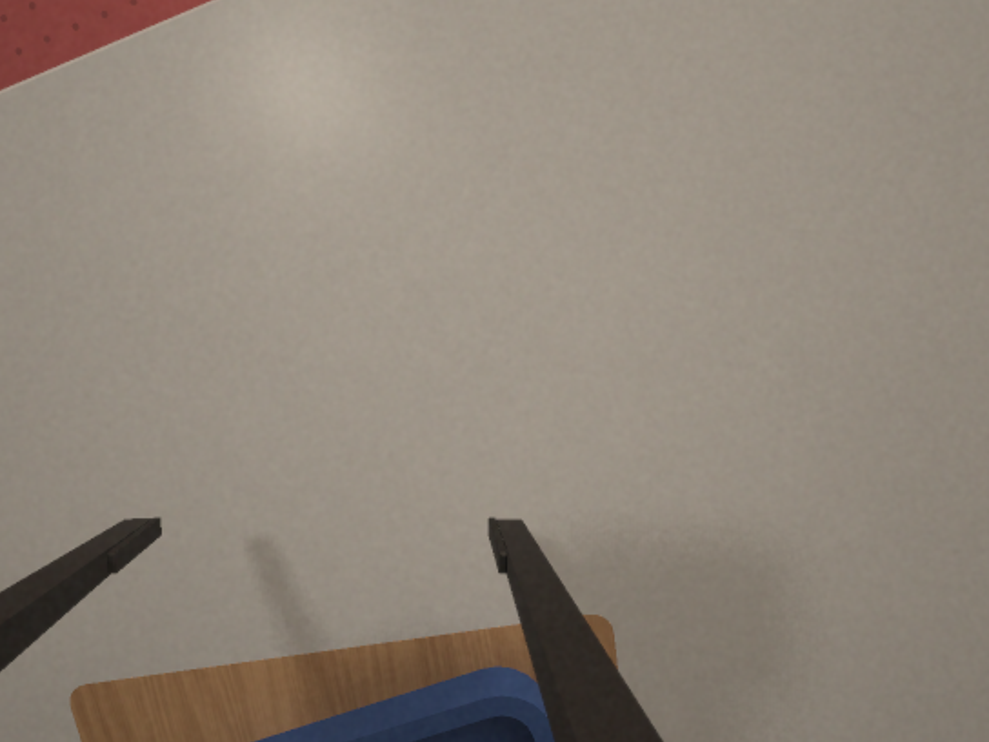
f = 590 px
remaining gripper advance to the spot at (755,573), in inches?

About 2.0 in.

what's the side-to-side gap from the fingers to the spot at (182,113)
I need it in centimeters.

5.1 cm to the left.

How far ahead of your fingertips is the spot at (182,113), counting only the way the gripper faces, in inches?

About 2.0 in.

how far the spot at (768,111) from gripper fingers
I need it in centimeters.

About 18.4 cm.

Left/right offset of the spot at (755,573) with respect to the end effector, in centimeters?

14.5 cm to the right.

